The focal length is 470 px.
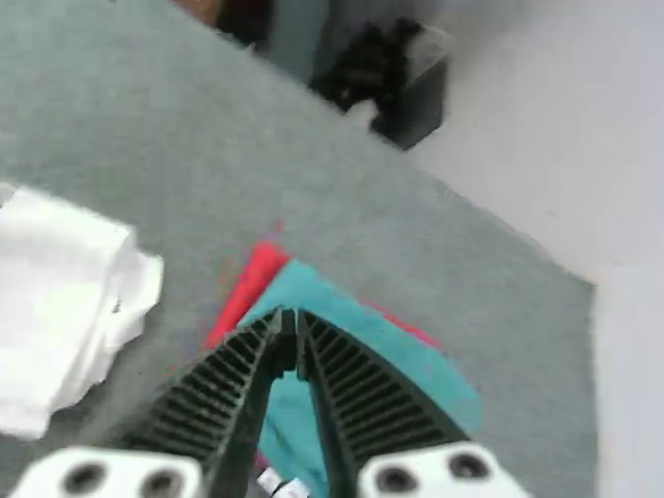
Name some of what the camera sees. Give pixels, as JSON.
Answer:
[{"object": "teal shirt", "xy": [415, 375]}]

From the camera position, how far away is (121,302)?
306 millimetres

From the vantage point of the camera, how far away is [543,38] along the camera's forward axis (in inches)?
35.96

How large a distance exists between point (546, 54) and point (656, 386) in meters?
0.661

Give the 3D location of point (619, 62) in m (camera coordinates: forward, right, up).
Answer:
(0.706, 0.439, 0.273)

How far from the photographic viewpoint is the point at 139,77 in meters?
0.367

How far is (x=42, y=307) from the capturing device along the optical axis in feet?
0.928

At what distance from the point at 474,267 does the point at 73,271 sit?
0.363 meters

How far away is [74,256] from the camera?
301 mm

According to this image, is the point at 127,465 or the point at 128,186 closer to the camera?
the point at 127,465

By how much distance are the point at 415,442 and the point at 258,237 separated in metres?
0.299

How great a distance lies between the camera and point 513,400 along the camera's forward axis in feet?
1.478

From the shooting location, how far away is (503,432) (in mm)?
433

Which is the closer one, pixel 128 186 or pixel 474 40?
pixel 128 186

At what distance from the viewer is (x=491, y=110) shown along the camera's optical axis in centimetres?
95.0

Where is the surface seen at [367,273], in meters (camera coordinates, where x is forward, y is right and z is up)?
(0.414, 0.036, -0.025)

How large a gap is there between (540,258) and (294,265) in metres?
0.332

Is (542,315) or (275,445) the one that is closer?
(275,445)
